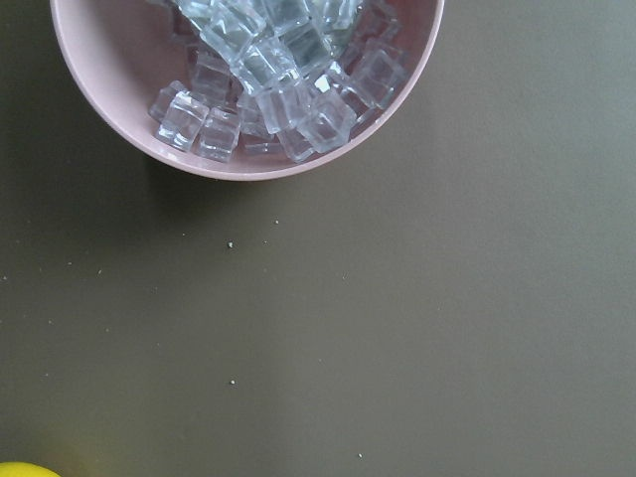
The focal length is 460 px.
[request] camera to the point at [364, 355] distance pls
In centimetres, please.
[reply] Estimated at 33.2 centimetres.
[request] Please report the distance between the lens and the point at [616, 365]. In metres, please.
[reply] The point at [616, 365] sits about 0.323 metres away.
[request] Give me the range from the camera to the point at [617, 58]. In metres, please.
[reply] Somewhere near 0.314 metres.
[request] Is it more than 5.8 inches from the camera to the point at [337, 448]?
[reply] Yep
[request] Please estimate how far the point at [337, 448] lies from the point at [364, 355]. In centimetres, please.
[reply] Best guess: 7.2 centimetres.
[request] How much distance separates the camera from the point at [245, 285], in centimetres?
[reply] It's 33.4 centimetres away.
